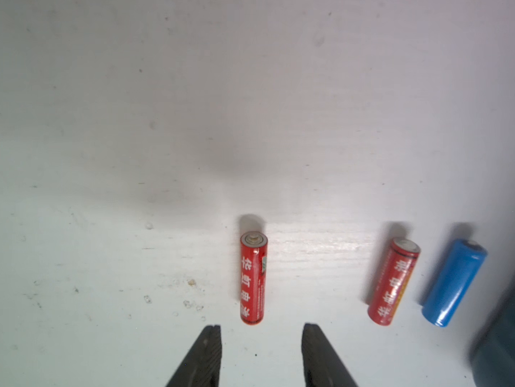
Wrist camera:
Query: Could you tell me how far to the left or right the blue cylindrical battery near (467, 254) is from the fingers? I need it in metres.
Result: 0.10 m right.
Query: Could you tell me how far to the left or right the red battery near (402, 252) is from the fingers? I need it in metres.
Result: 0.07 m right.
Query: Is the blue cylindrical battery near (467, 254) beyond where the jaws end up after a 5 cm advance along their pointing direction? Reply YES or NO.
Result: NO.
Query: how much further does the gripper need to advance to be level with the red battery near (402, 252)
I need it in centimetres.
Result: 3 cm.
